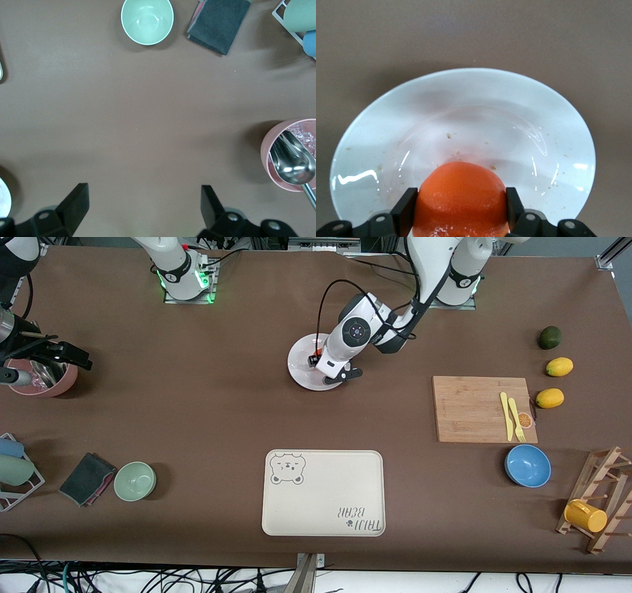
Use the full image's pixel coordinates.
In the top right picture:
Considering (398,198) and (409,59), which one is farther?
(398,198)

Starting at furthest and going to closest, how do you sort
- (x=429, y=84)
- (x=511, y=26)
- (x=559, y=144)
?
(x=559, y=144) → (x=511, y=26) → (x=429, y=84)

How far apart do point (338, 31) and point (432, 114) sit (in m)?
0.088

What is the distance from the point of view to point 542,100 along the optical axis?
15.6 cm

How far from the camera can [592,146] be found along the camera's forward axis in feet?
0.555

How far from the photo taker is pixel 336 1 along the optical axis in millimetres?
136

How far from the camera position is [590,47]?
16.9 cm

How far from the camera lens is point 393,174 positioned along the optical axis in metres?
0.189

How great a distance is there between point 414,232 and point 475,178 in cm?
5.5

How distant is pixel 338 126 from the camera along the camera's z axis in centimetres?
17.2

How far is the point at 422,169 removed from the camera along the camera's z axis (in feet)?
0.630

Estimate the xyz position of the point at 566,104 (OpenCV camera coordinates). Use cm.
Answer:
(7.0, -1.1, 15.2)

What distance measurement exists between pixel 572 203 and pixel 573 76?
0.125 meters

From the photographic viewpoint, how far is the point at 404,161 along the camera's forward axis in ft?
0.607

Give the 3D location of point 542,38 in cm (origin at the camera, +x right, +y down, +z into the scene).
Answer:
(5.6, -6.4, 16.2)

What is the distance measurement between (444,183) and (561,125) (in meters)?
0.107

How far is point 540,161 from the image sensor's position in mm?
201

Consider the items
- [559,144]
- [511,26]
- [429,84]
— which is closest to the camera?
[429,84]

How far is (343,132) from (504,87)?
14.3cm

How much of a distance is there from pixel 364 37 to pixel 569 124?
6.79 inches

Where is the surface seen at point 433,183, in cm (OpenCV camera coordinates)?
(-3.0, 4.8, 14.7)

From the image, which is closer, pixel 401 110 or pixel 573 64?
pixel 401 110

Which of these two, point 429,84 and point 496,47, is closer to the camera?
point 429,84
